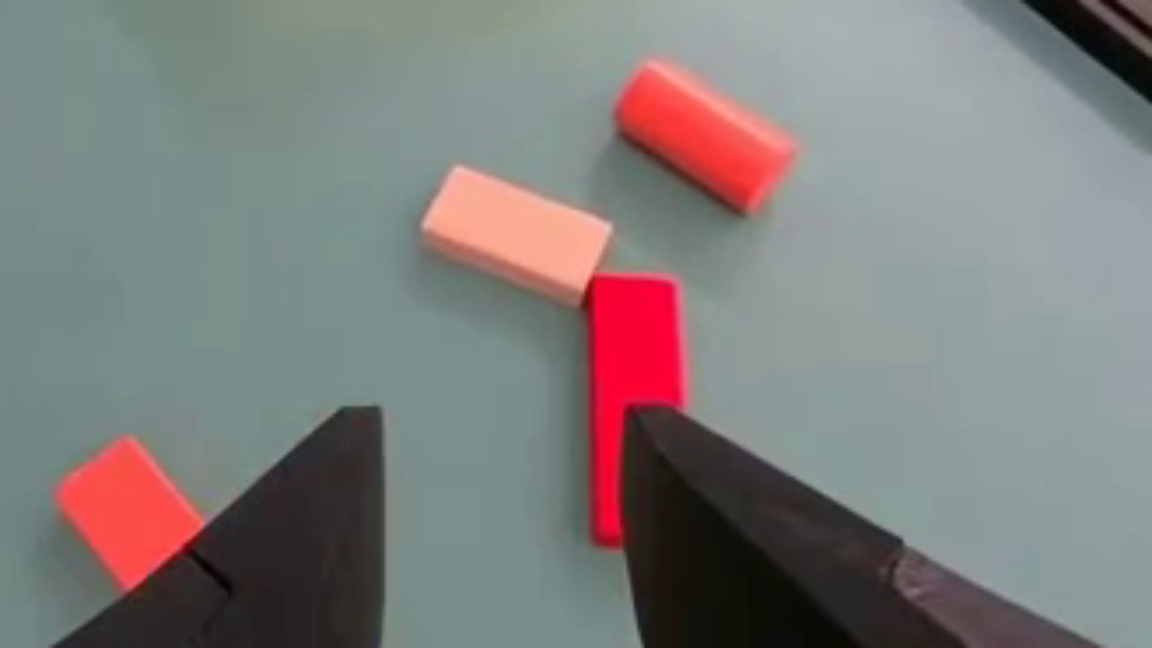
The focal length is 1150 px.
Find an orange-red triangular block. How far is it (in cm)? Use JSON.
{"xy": [134, 520], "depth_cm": 34.3}
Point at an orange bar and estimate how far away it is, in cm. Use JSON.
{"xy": [681, 117], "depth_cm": 41.0}
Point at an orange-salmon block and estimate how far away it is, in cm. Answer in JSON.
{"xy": [491, 225], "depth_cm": 39.7}
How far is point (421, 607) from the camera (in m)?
0.344
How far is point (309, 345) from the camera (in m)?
0.389
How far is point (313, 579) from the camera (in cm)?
7.1
